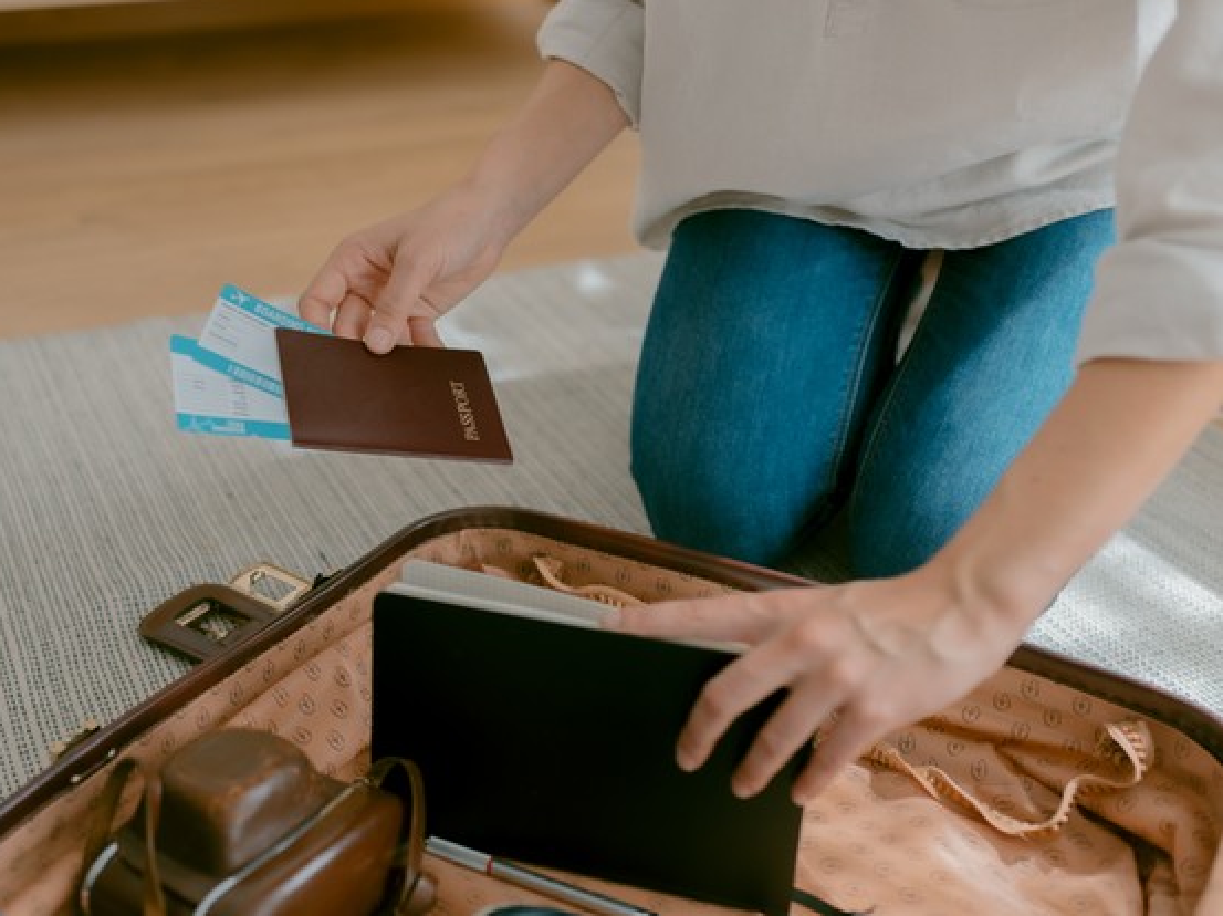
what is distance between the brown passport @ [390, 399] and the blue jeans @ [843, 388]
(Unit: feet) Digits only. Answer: 1.1
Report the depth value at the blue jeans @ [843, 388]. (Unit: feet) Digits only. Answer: 4.9
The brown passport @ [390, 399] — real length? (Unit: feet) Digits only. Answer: 0.4
